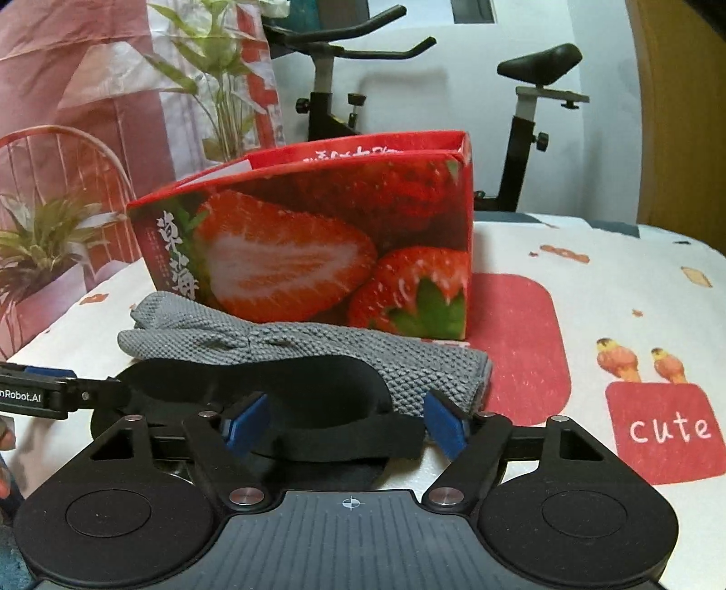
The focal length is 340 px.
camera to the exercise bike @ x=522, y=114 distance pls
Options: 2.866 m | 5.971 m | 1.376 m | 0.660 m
0.660 m
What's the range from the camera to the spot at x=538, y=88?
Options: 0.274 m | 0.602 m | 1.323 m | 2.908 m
0.602 m
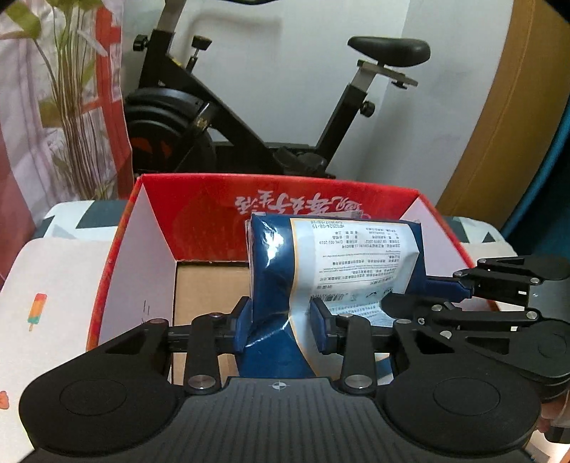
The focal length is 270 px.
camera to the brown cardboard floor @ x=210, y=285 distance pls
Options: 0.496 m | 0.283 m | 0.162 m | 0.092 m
0.283 m
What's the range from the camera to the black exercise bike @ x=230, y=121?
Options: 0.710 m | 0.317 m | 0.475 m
0.710 m
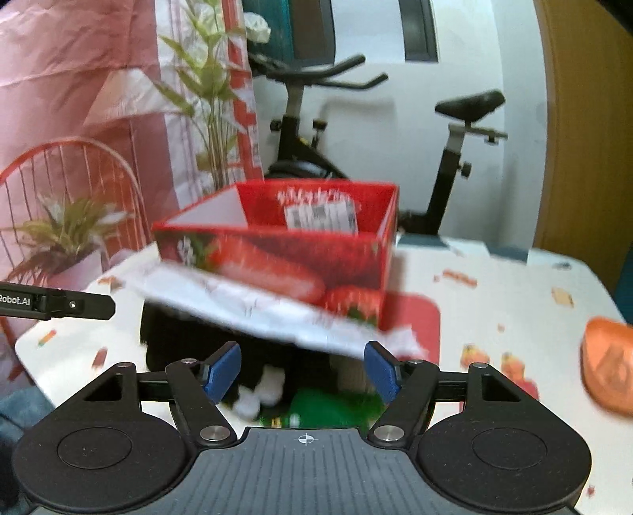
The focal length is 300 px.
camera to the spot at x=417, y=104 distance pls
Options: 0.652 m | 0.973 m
0.973 m
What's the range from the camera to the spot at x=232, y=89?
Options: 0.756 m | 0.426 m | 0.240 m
0.756 m
